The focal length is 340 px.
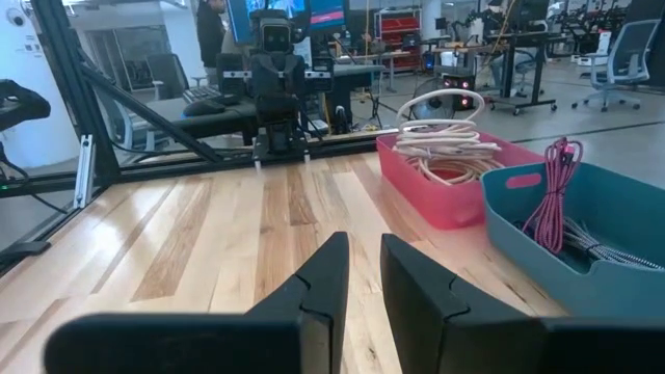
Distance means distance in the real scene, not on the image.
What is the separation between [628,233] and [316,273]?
0.42 metres

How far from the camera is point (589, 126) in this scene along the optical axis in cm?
385.1

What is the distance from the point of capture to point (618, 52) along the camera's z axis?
418.1 cm

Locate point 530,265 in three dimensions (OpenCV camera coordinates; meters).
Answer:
(0.192, 0.074, 0.327)

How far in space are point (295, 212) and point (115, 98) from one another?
0.43 metres

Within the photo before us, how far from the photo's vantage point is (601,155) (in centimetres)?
307.2

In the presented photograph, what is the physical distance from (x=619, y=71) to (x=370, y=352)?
18.470 feet

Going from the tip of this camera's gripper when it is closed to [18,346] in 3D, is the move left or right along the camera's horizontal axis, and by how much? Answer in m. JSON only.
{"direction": "left", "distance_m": 0.303}

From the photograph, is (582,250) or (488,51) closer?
(582,250)

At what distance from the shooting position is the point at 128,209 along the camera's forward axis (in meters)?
0.58

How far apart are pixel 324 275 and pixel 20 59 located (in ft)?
16.15

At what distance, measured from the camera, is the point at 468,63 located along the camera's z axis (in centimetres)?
529.1

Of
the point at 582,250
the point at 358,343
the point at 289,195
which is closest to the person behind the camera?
the point at 358,343

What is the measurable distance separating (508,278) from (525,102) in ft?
17.54

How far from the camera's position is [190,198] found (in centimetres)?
60.1

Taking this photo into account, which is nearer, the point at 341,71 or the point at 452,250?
the point at 452,250

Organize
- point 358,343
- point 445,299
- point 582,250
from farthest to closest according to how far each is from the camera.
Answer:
point 582,250 > point 358,343 > point 445,299

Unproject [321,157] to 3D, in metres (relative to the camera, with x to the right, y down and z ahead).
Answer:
(-0.026, -0.071, 0.761)

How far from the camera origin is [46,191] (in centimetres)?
69.6

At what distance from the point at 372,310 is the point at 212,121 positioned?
0.83 meters

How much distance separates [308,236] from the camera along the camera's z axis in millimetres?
454

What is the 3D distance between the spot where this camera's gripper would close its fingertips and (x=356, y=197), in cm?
44.3

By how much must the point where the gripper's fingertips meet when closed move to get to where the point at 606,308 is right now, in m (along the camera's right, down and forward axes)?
(0.197, 0.072, 0.146)

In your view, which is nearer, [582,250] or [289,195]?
[582,250]

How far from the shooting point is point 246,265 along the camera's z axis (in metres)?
0.41

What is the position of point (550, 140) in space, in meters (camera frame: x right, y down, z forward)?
(2.286, -0.510, 3.535)

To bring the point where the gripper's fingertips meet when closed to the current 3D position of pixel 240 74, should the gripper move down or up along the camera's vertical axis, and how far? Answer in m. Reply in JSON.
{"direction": "up", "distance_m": 0.207}
